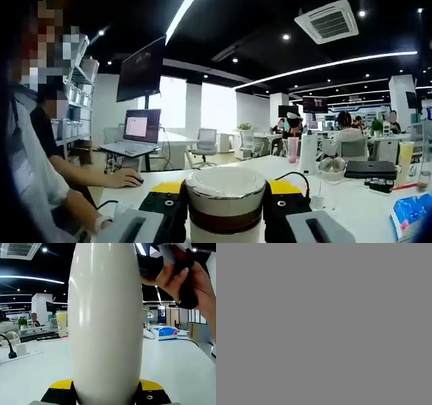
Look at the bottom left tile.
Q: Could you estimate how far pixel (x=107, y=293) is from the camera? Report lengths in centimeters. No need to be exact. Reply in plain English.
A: From where the picture was taken, pixel (x=107, y=293) is about 6 cm away.
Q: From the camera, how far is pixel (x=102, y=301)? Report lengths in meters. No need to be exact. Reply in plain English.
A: The camera sees pixel (x=102, y=301) at a depth of 0.06 m.
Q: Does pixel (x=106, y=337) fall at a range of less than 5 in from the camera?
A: Yes.
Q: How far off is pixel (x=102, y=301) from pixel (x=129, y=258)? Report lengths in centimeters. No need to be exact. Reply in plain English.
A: The real-world distance between pixel (x=129, y=258) and pixel (x=102, y=301) is approximately 4 cm.
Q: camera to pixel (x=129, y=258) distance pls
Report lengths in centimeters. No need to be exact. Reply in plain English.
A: From the lens, pixel (x=129, y=258) is about 7 cm away.
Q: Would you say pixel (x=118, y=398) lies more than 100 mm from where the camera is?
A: No.
